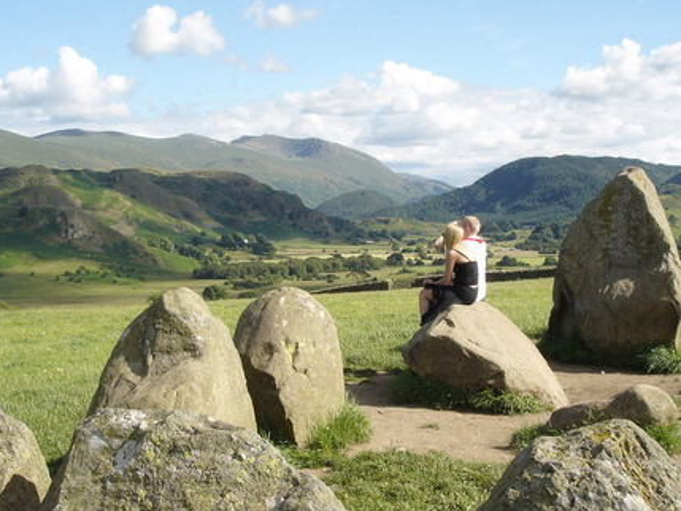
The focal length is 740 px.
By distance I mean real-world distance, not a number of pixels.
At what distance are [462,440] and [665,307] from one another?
7350mm

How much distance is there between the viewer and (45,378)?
59.7ft

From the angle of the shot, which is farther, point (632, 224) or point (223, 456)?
point (632, 224)

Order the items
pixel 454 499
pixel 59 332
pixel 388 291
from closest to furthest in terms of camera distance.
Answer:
1. pixel 454 499
2. pixel 59 332
3. pixel 388 291

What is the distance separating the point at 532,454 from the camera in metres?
5.21

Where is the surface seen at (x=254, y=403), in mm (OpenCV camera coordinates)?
(-1357, 2354, 11656)

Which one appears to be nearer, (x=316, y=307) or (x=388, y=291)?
(x=316, y=307)

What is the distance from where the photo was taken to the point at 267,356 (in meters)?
11.6

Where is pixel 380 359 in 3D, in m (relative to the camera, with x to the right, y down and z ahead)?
(0.99, 2.59, 18.29)

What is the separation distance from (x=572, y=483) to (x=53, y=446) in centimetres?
942

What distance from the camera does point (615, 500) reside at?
4879 mm

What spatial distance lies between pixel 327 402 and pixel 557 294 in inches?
361

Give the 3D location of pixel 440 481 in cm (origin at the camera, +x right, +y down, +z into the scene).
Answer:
(133, 302, 977)

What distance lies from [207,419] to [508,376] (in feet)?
28.0

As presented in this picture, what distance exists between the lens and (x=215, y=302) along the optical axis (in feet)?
142

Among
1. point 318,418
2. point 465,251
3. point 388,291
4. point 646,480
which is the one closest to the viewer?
point 646,480

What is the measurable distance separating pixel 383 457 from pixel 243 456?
5.17 meters

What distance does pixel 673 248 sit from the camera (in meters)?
17.8

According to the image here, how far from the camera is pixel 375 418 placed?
13.4m

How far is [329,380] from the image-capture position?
1216 centimetres

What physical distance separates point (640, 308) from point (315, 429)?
9156mm

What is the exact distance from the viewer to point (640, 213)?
17.8m
